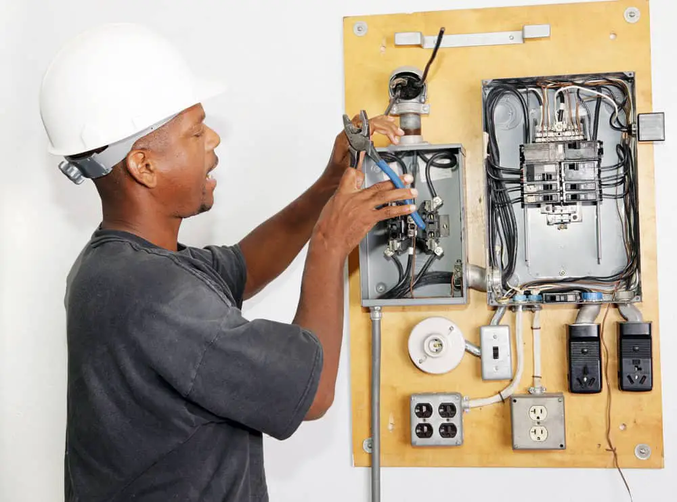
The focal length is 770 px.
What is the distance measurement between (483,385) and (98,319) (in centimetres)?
86

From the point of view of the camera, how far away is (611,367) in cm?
163

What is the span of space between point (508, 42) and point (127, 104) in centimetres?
86

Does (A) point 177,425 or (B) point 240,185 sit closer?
(A) point 177,425

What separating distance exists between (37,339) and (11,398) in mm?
152

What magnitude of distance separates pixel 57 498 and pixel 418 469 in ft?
2.82

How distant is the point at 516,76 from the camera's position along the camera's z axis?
5.48 ft

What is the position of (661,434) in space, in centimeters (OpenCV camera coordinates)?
(68, 38, 161)

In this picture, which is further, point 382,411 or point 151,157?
point 382,411

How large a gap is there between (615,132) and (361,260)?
0.61m

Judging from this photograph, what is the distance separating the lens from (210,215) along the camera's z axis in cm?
180

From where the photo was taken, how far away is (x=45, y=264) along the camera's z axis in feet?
6.04

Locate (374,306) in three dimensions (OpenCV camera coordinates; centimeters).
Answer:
(8, 12, 163)

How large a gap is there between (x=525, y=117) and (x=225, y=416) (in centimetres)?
94

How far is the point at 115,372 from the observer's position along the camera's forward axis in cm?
118

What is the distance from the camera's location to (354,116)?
1.74 metres

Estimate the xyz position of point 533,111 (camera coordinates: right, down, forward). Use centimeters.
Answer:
(42, -30, 166)

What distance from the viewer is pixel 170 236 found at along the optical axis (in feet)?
4.47

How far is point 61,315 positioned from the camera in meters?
1.83

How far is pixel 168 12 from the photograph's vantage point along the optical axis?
5.92 feet

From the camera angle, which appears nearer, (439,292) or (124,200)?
(124,200)
